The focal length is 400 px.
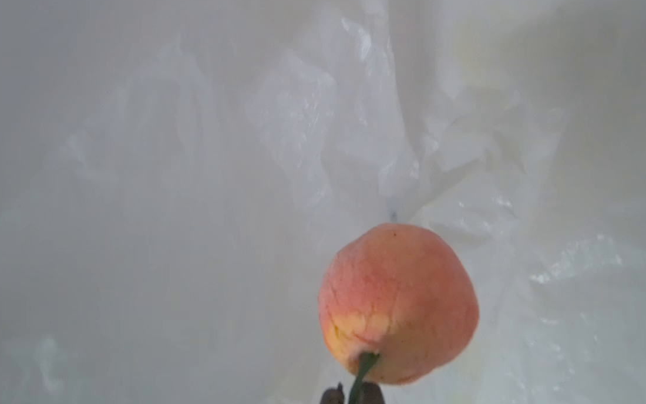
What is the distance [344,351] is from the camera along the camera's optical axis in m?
0.102

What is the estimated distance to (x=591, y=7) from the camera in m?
0.142

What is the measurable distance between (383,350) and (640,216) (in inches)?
4.23

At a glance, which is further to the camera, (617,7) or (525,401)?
(525,401)

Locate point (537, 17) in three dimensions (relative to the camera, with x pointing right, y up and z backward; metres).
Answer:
(0.088, 0.071, -0.156)

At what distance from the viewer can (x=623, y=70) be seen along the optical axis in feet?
0.449

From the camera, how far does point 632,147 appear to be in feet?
0.450

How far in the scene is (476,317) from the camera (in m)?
0.108

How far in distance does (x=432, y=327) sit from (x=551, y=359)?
0.103 m

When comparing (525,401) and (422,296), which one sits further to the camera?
(525,401)

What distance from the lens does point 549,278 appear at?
0.165 metres

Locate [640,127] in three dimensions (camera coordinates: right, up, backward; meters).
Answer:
(0.110, 0.025, -0.134)

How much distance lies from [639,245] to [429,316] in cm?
9.4

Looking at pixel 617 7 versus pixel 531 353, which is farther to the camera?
pixel 531 353

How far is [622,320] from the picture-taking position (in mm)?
145

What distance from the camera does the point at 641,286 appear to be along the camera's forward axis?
0.139 meters

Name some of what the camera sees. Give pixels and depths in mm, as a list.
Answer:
- small orange-pink ball (400, 300): 97 mm
